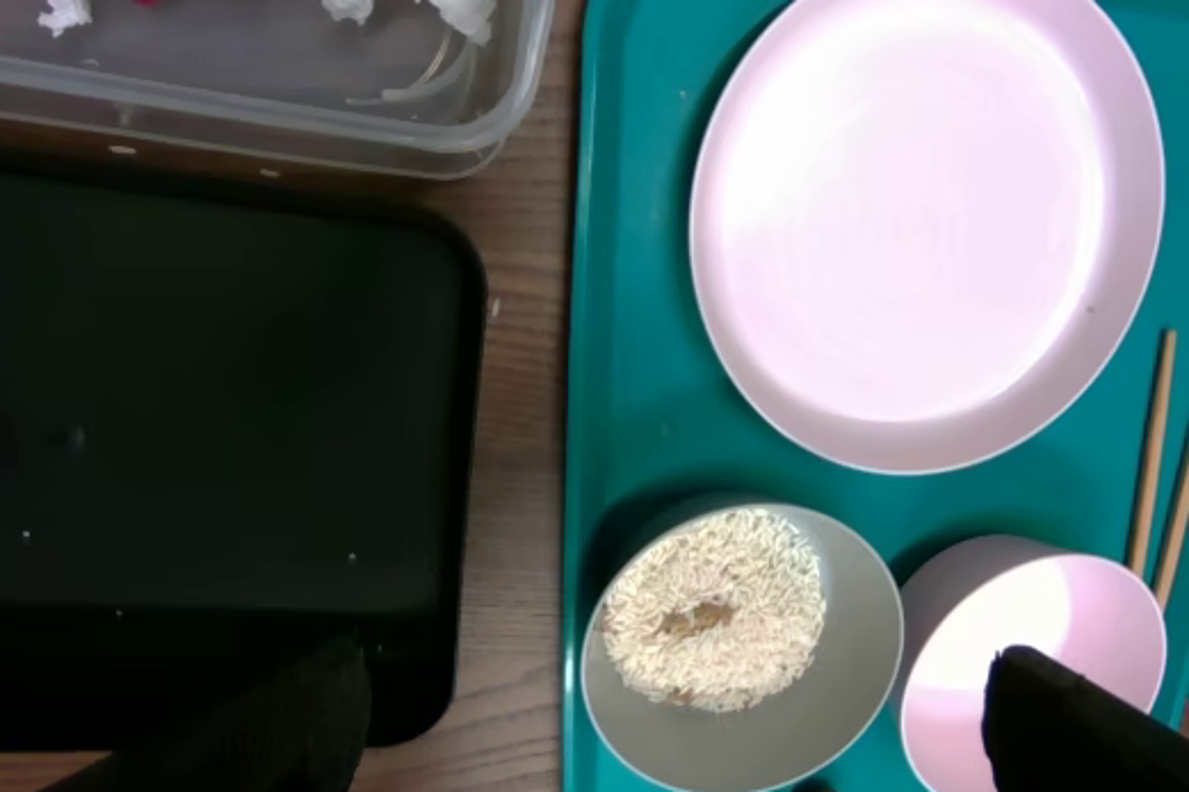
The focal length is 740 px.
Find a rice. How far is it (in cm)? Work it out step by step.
Position in the image: (715, 601)
Endpoints: (617, 670), (818, 562)
Span in pixels = sqrt((818 - 617)**2 + (670 - 562)**2) = 228 px
Actual span ~ 9.3 cm
Depth = focal length * actual span / span in pixels = 740 * 9.3 / 228 = 30.2 cm
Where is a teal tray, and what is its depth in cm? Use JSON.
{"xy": [669, 441], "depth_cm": 29.0}
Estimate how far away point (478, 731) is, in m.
0.310
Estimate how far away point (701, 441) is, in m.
0.292
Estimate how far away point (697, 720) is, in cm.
30.4
